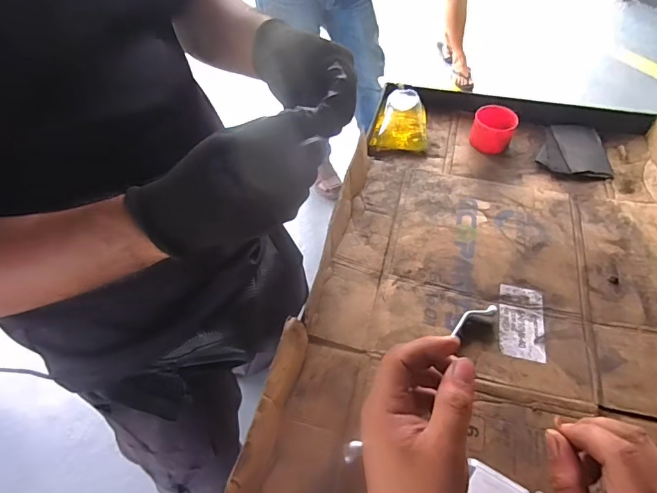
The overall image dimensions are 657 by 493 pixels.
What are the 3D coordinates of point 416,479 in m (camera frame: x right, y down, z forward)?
(0.053, 0.140, 0.269)

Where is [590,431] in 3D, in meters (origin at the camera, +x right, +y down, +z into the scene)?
(0.167, 0.117, 0.285)

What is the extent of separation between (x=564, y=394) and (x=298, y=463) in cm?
28.3

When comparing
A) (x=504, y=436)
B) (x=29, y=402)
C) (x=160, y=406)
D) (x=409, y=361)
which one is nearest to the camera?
(x=409, y=361)

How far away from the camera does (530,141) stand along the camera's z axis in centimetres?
73.7

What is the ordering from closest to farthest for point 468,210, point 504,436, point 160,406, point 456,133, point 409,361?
point 409,361
point 504,436
point 160,406
point 468,210
point 456,133

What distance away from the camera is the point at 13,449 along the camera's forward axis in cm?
122.5

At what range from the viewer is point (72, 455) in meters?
1.219

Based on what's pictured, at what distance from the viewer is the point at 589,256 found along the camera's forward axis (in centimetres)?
58.3

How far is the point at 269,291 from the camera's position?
759 millimetres

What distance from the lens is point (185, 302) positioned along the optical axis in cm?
53.5

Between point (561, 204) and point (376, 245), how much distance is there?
281 mm

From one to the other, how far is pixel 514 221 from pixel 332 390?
0.354 metres

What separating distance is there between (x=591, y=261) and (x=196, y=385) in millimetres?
540

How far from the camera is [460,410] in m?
0.276

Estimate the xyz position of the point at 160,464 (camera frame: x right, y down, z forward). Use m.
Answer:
(-0.249, 0.323, 0.665)

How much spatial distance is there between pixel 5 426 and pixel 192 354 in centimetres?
109.1

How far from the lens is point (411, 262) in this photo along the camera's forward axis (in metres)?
0.592

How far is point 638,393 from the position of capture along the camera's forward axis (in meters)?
0.469

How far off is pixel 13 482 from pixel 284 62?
53.73 inches

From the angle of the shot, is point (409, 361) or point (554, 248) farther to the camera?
point (554, 248)

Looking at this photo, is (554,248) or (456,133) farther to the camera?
(456,133)

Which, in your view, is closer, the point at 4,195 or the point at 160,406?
the point at 4,195
